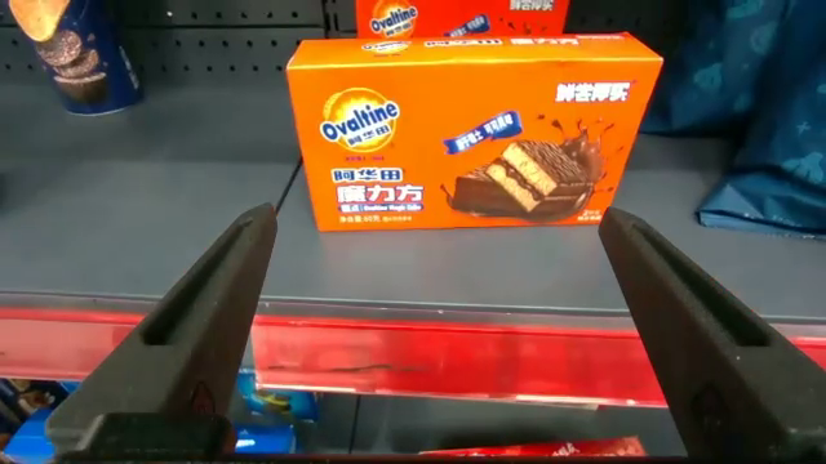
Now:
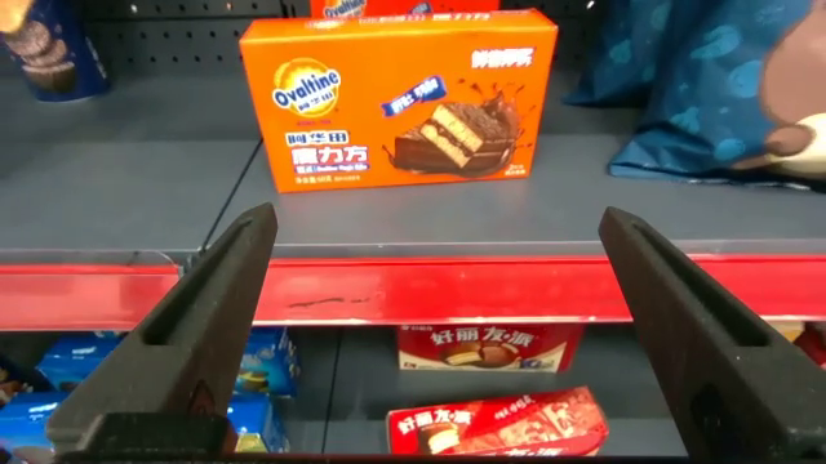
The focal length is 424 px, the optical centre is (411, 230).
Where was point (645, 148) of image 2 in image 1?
[746, 195]
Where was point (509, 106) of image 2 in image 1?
[593, 146]
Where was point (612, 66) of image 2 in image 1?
[696, 92]
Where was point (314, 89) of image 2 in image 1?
[368, 122]
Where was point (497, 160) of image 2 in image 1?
[571, 205]
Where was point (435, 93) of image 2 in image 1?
[509, 130]
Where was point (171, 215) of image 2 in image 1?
[200, 255]
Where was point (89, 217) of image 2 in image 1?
[112, 253]
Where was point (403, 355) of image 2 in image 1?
hidden
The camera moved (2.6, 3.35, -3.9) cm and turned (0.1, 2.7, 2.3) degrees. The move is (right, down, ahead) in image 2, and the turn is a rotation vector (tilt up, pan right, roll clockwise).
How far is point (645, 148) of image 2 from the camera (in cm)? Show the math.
In image 1: (746, 195)
Lens distortion: small
Corrected for the turn = (746, 195) rotated by (-0.1, -2.7, -2.3) degrees = (713, 184)
Disparity in x = 713 - 645 = 68 px
Pixels from centre = 713 - 411 = 302 px
Depth = (focal length * move right - pixels from centre * move ahead) / disparity = (424 * 2.6 - 302 * (-3.9)) / 68 = (1102.4 - (-1177.8)) / 68 = 2280.2 / 68 = 33.5 cm
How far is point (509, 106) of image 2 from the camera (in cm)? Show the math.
In image 1: (593, 146)
Lens distortion: small
Corrected for the turn = (593, 146) rotated by (-0.1, -2.7, -2.3) degrees = (566, 142)
Disparity in x = 566 - 509 = 57 px
Pixels from centre = 566 - 411 = 155 px
Depth = (focal length * move right - pixels from centre * move ahead) / disparity = (424 * 2.6 - 155 * (-3.9)) / 57 = (1102.4 - (-604.5)) / 57 = 1706.9 / 57 = 29.9 cm
